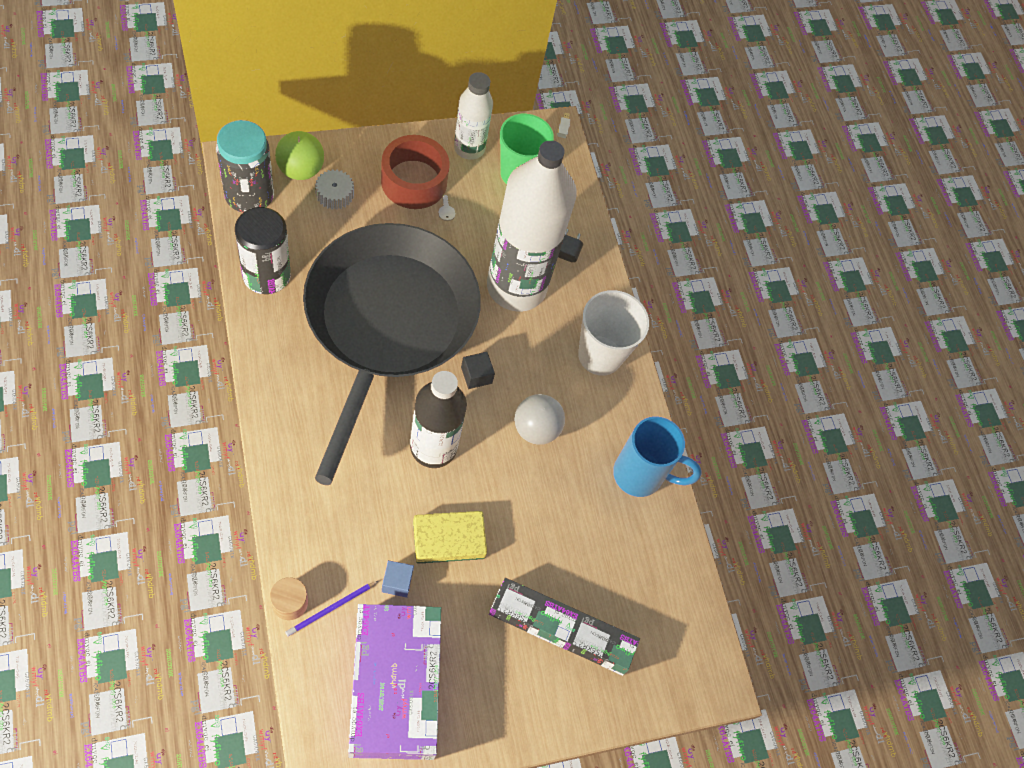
How far from the spot at pixel <336, 602> is the charger at <570, 248>?
1. 0.61 meters
2. 0.15 meters
3. 0.30 meters
4. 0.07 meters
1

How far from the spot at pixel <867, 44> is the cylinder at <289, 598>?
1. 5.38 meters
2. 3.39 meters
3. 8.55 meters
4. 2.13 meters
4

How far from the spot at pixel <943, 472> is the cup at <521, 140>?
1. 2.16 meters
2. 1.18 meters
3. 0.65 meters
2

How far from the spot at pixel <451, 514> is the spot at pixel <383, 729>?
1. 0.28 meters
2. 0.17 meters
1

